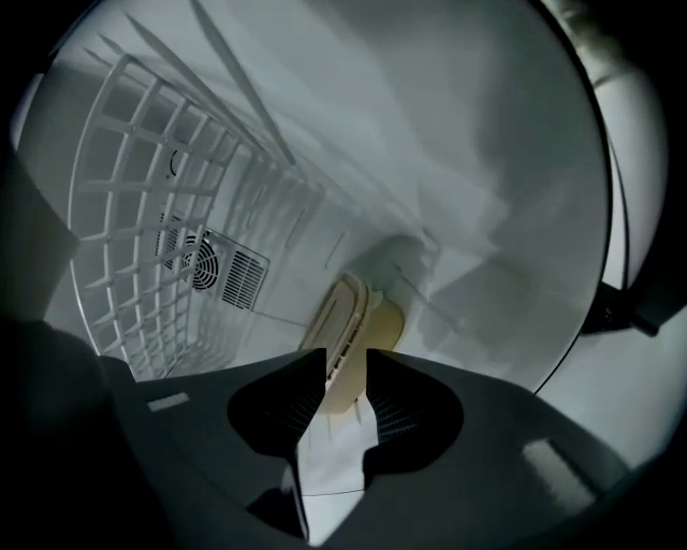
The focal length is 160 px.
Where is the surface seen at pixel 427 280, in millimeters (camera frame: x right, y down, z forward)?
(80, 9, 147)

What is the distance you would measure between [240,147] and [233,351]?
0.326m

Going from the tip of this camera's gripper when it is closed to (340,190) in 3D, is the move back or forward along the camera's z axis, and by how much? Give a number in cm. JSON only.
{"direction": "forward", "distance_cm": 5.1}

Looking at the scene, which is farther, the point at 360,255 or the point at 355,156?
the point at 360,255

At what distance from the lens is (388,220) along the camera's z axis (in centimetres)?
16.7

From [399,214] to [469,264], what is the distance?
0.069 m

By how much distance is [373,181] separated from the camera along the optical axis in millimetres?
94

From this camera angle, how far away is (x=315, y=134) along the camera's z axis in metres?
0.070

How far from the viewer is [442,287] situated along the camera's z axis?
12.7cm

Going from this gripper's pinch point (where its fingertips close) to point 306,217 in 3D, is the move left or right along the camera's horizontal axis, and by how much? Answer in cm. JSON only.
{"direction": "left", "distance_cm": 4.2}

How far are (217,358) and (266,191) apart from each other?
0.309 metres

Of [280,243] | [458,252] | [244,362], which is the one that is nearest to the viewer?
[458,252]

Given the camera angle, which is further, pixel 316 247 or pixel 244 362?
pixel 244 362

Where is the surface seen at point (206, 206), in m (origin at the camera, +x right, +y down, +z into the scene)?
(-0.187, -0.087, 0.170)

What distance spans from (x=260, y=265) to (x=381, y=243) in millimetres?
169

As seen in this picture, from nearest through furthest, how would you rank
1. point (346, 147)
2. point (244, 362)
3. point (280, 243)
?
point (346, 147)
point (280, 243)
point (244, 362)

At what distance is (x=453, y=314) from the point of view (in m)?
0.107

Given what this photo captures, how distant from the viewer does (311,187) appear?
183 mm

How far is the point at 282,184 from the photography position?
7.03 inches

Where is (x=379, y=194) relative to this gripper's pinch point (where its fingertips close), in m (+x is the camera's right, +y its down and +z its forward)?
(0.032, -0.108, 0.003)

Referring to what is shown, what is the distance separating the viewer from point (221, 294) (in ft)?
0.698

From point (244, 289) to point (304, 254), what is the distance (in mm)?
107

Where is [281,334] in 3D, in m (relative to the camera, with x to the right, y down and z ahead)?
(-0.103, 0.103, 0.244)

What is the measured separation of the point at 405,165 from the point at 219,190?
0.225 metres

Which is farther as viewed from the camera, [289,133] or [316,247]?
[316,247]

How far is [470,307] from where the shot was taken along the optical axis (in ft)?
0.316

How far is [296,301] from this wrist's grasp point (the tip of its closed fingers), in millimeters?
138
